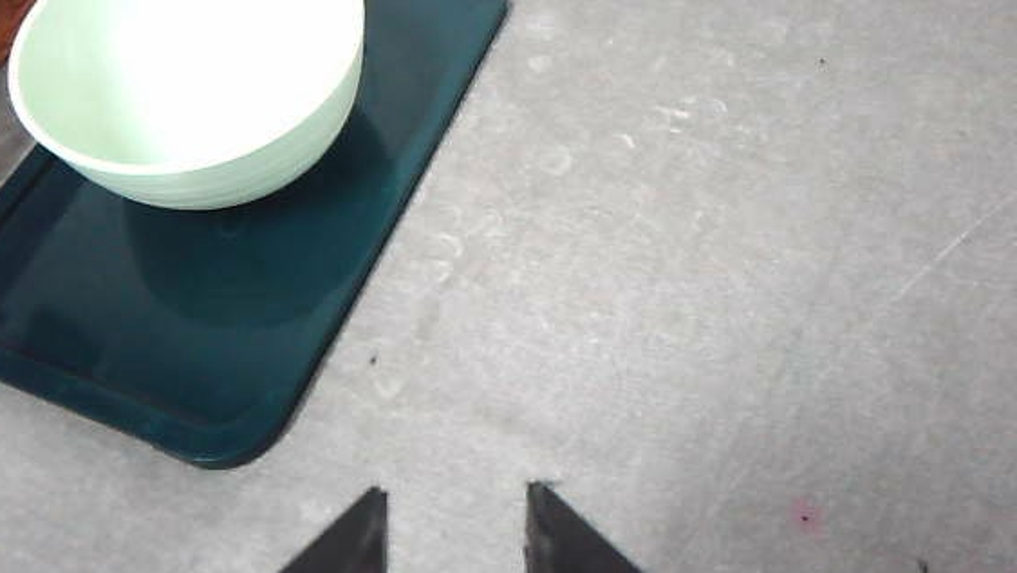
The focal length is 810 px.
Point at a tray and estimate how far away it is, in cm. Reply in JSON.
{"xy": [172, 326], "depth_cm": 31.4}
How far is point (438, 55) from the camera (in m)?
0.373
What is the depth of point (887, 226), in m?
0.320
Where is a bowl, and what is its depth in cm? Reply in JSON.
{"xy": [188, 64], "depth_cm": 35.8}
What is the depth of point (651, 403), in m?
0.292
